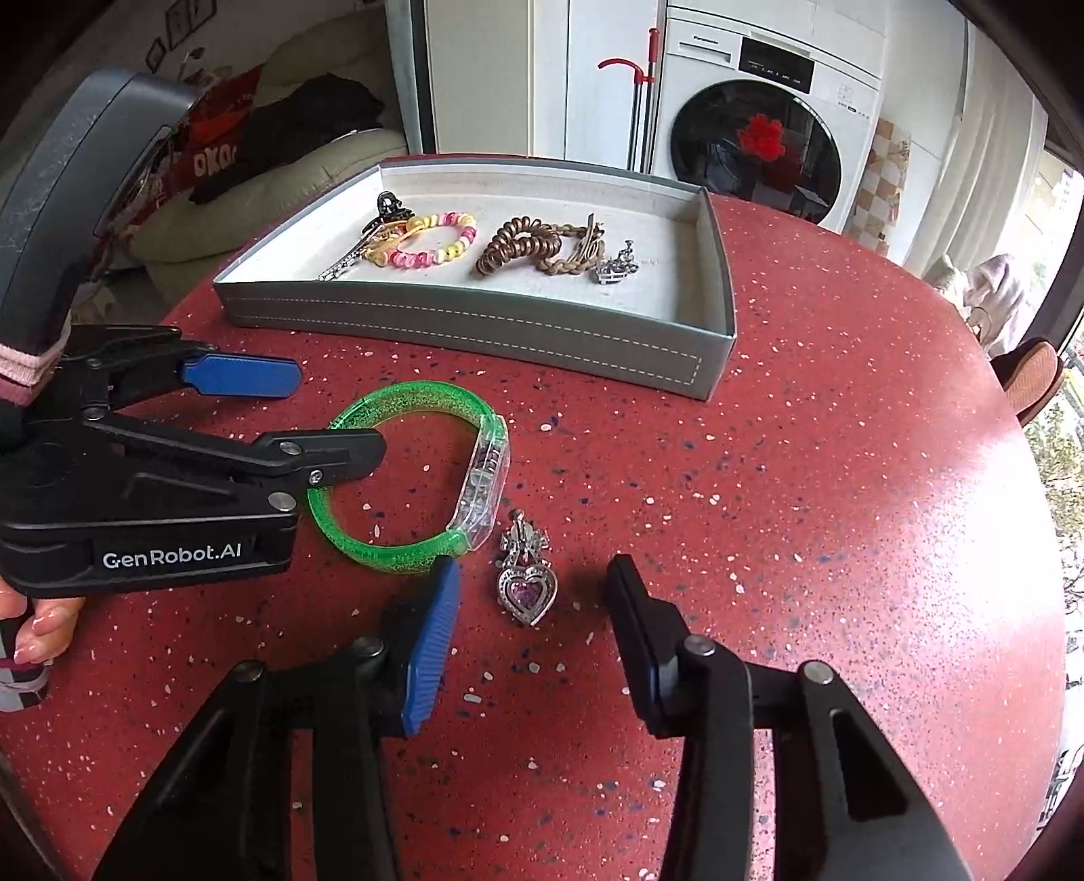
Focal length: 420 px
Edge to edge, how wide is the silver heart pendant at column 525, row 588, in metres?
Close to 0.017 metres.

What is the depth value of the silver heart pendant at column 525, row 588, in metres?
Maybe 0.121 metres.

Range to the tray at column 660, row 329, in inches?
That's 5.7 inches.

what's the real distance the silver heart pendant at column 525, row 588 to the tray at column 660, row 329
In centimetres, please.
~10.3 centimetres

